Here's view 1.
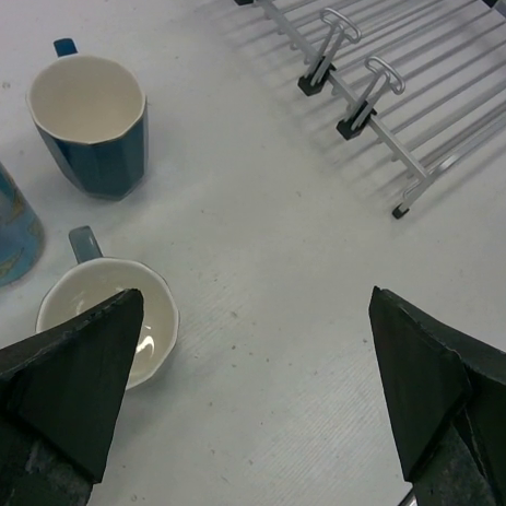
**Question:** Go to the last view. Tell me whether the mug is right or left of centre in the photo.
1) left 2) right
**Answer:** 1

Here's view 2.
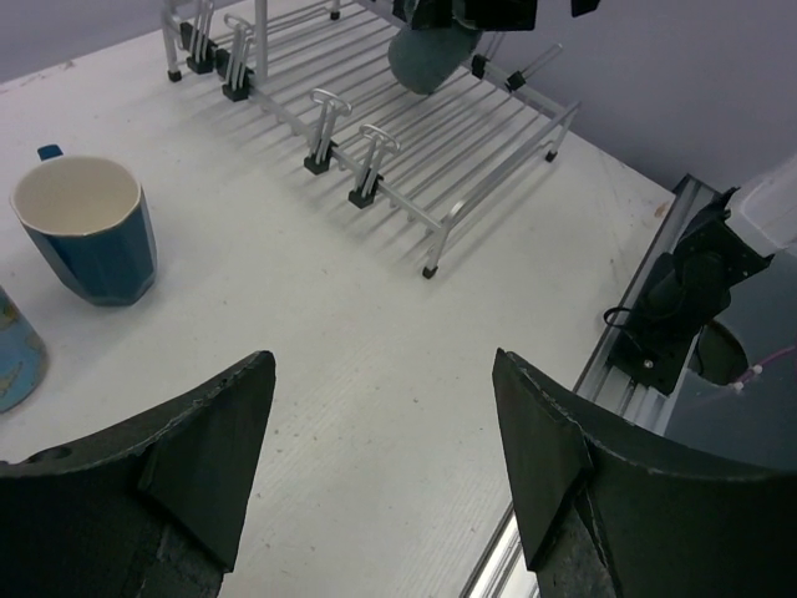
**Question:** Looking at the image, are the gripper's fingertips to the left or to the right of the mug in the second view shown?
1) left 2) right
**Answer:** 2

